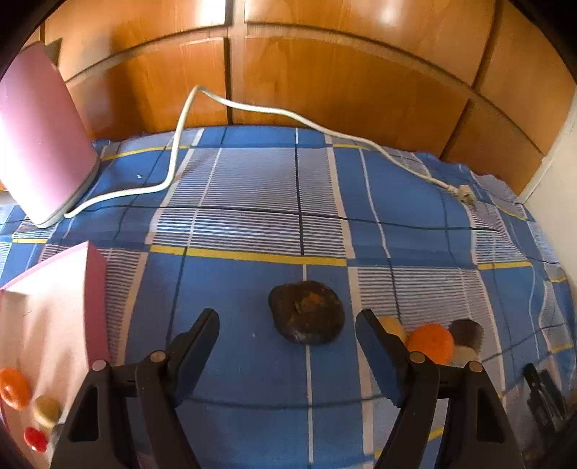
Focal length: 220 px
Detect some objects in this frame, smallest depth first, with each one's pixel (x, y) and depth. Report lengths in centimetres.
- orange ball: [434, 340], 11.5 cm
- dark brown stone: [307, 312], 12.6 cm
- yellow ball: [391, 324], 13.4 cm

